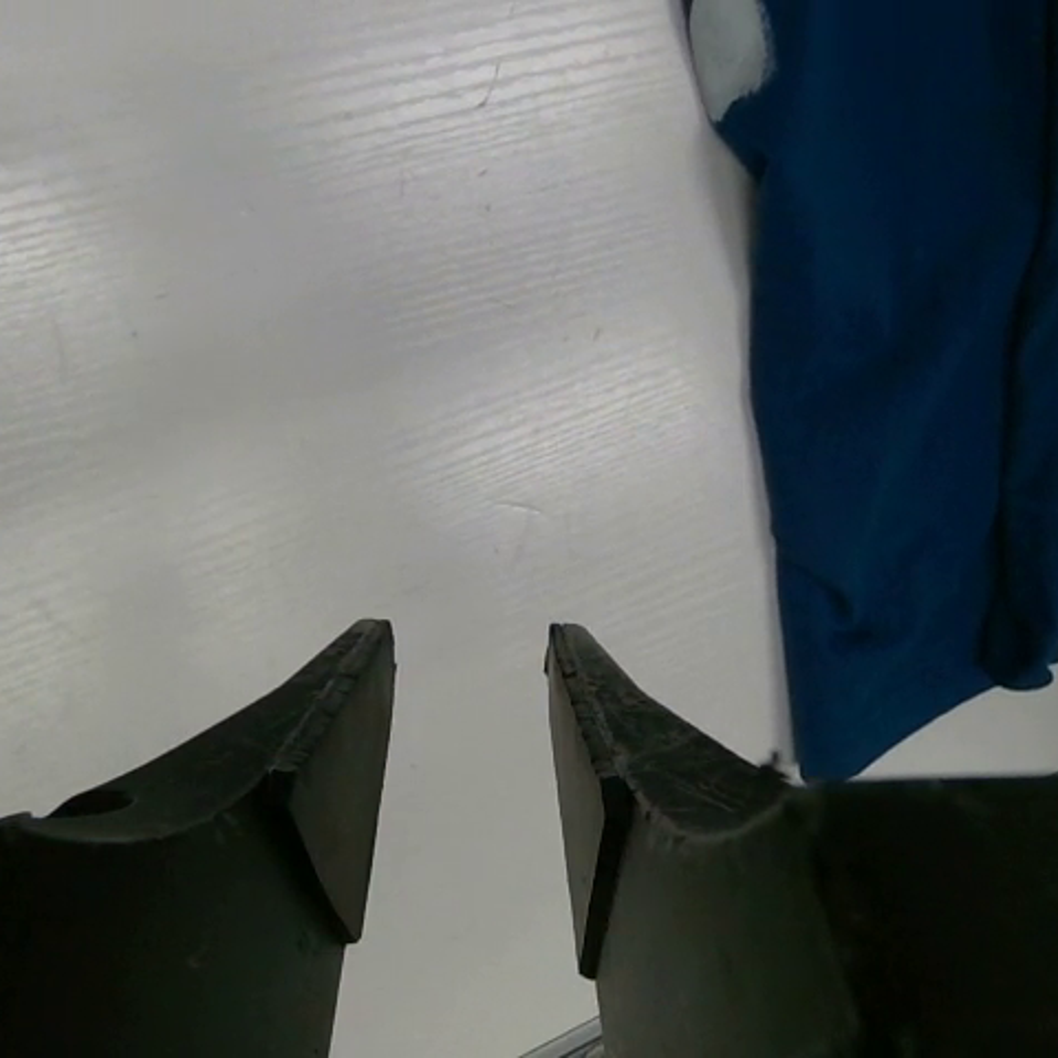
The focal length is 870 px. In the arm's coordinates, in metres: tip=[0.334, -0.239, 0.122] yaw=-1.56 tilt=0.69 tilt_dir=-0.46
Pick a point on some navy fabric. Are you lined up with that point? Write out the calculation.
Navy fabric: at (977, 170)
Spot straight below the gripper: (352, 498)
Error right in the image ≈ 0.203 m
Error up in the image ≈ 0.093 m
Image right, in the arm's axes = (cos(yaw), sin(yaw)) = (cos(-1.56), sin(-1.56)) = (0.011, -1.000)
Image up, in the arm's axes = (-sin(yaw), cos(yaw)) = (1.000, 0.011)
Move = error right · image right + error up · image up = 0.203 · (0.011, -1.000) + 0.093 · (1.000, 0.011) = (0.095, -0.202) m
Target = tip + move = (0.334, -0.239) + (0.095, -0.202) = (0.429, -0.441) m
Distance to move = √(0.095² + (-0.202)²) = 0.223 m
Lined up (within 0.02 m)? 0.223 ≥ 0.02, so no
